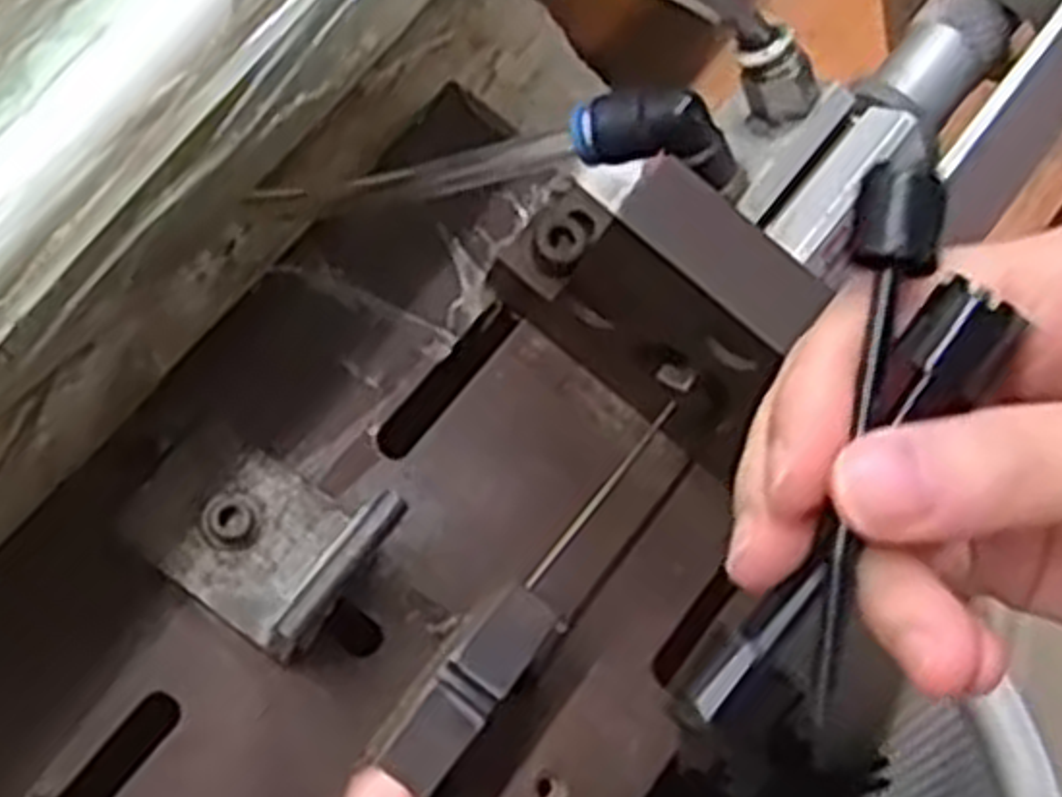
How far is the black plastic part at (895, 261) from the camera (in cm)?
22.0
